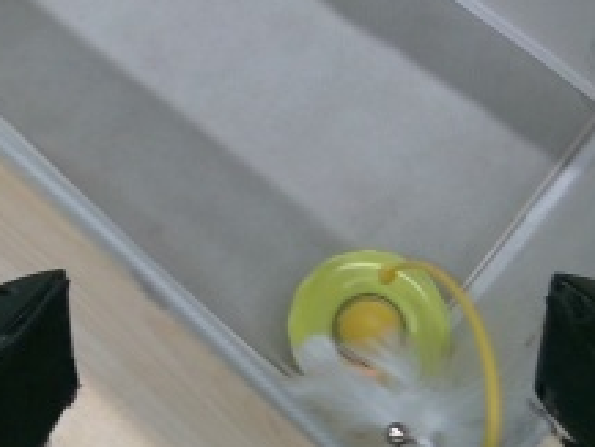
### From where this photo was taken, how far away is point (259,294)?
Around 37.4 cm.

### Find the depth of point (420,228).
It's 38.5 cm away.

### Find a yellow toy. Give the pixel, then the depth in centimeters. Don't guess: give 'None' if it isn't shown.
(387,330), 33.7 cm

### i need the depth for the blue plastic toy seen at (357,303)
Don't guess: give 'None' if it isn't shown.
None

